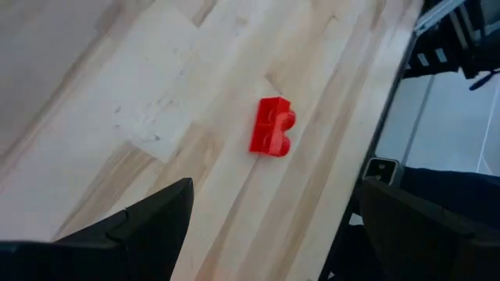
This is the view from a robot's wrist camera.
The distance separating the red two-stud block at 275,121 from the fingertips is 16 centimetres.
